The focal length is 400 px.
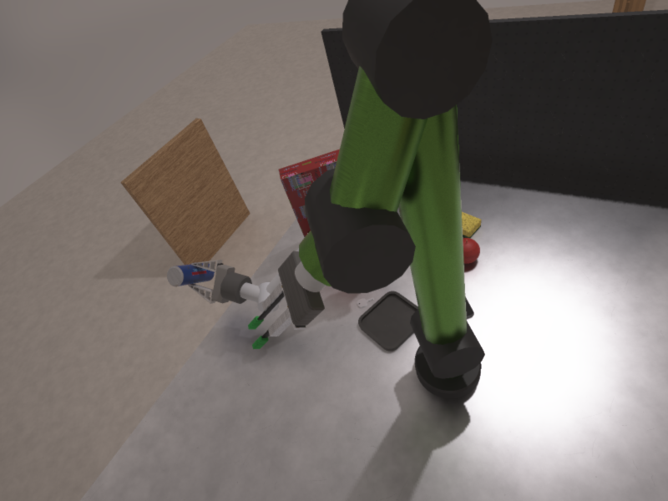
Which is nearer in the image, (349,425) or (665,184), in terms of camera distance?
(349,425)

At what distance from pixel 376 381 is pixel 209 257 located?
82.13 inches

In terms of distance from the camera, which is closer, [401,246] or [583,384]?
[401,246]

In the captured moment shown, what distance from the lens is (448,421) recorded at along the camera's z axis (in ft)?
2.753

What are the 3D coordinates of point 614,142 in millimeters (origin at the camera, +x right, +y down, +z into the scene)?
(783, -302, 1122)

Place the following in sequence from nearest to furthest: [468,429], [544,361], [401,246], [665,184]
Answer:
[401,246]
[468,429]
[544,361]
[665,184]

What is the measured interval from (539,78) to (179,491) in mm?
1353

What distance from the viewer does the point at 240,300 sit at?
1020 mm

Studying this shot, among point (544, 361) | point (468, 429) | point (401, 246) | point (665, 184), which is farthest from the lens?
point (665, 184)

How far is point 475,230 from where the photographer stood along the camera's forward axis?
3.798ft

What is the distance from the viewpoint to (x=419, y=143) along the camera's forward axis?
42.7cm

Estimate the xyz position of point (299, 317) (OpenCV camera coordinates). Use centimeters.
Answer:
(-4.7, 9.2, 55.0)

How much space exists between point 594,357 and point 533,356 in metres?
0.119

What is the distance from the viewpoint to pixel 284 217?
2.910 m

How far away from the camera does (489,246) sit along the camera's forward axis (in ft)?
3.668

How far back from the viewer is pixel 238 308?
118.1 centimetres

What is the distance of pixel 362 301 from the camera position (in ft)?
3.578

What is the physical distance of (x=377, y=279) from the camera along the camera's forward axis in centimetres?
48.1

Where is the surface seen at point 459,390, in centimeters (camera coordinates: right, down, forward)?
(26.4, 29.4, 84.3)

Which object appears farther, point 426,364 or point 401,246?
point 426,364

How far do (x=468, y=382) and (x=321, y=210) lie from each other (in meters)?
0.584

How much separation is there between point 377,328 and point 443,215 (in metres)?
0.565

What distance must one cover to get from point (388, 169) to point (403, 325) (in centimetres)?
66.4
